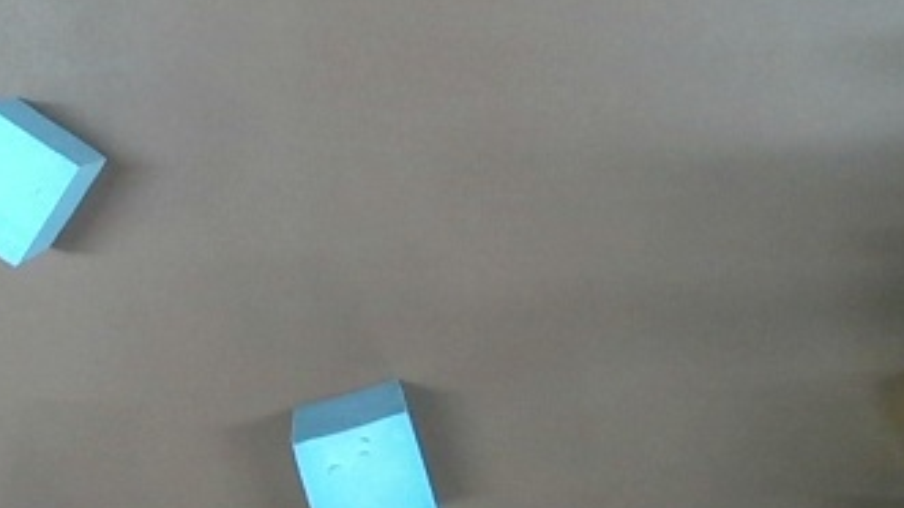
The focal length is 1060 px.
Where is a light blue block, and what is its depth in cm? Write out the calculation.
Position in the image: (356, 449)
Opposite edges: (305, 483), (420, 449)
Size in the image = sqrt((420 - 305)^2 + (483 - 449)^2) = 120 px
Physical size ≈ 6.0 cm
Distance from the camera = focal length * physical size / size in the image = 1060 * 6.0 / 120 = 53.0 cm
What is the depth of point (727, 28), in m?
0.560
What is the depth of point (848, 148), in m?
0.568
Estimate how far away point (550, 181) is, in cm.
57.0
